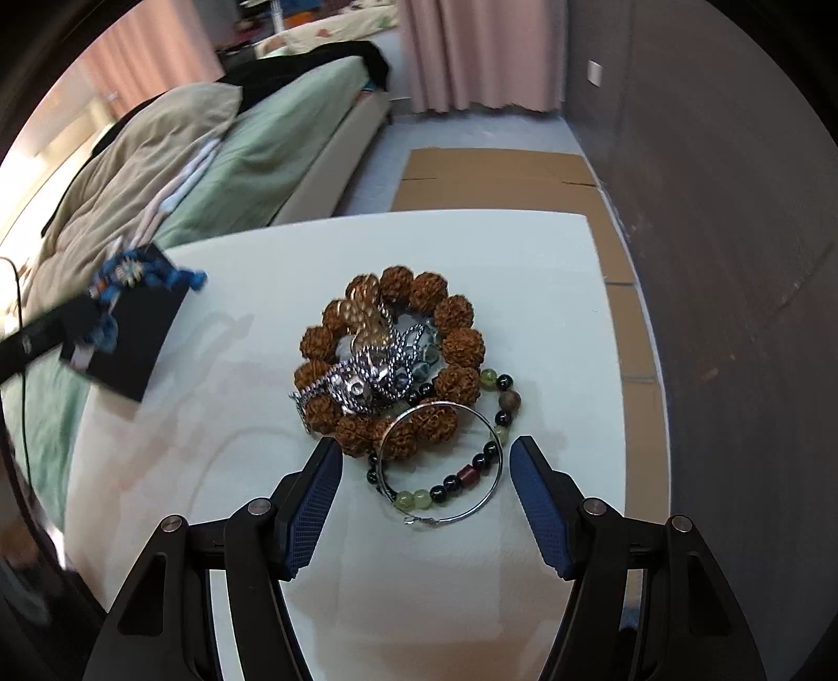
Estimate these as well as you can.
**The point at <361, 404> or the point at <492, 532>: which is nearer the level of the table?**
The point at <492, 532> is lower.

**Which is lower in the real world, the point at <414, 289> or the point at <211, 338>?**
The point at <211, 338> is lower.

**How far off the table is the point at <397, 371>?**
It's 15 millimeters up.

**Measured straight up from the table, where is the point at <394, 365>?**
Its height is 17 millimeters.

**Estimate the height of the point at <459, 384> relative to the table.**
It's 19 millimeters up.

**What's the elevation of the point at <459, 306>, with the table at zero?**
It's 21 millimeters up.

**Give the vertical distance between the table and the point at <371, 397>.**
Its height is 19 millimeters.

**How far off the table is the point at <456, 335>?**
Its height is 20 millimeters.

